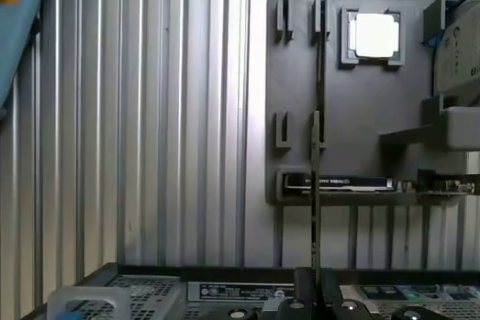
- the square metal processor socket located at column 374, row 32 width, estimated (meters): 0.05
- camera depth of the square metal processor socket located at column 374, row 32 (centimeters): 35
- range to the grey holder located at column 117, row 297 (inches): 9
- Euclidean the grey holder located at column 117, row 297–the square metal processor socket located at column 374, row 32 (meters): 0.32
